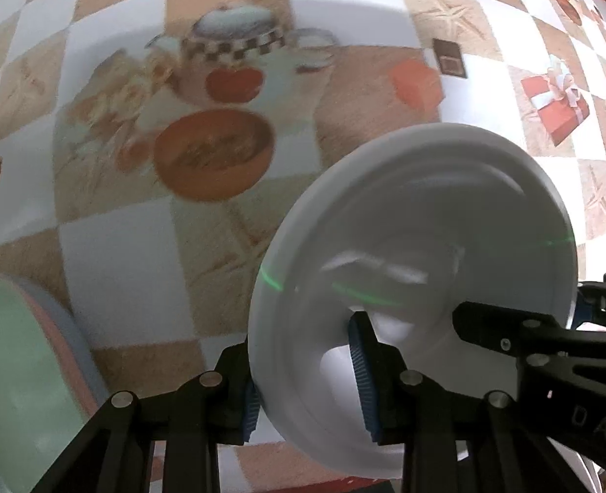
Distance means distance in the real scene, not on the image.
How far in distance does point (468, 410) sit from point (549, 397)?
2.5cm

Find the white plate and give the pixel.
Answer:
[414,264]

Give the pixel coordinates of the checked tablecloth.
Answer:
(131, 255)

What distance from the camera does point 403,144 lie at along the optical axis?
7.6 cm

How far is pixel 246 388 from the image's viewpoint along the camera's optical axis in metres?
0.078

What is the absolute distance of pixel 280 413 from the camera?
83 millimetres

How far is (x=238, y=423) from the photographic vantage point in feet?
0.211

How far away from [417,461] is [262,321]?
0.175 feet

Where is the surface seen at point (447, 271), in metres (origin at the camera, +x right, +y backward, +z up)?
(0.064, -0.122, -0.011)

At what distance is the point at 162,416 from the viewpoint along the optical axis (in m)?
0.064

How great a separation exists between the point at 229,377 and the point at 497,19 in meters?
0.282

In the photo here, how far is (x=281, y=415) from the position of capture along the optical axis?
83 mm

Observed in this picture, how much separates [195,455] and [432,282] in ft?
0.369

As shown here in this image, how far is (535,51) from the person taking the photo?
149mm

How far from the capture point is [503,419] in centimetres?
5.2

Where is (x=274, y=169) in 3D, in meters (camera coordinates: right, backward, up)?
(-0.013, -0.135, 0.036)
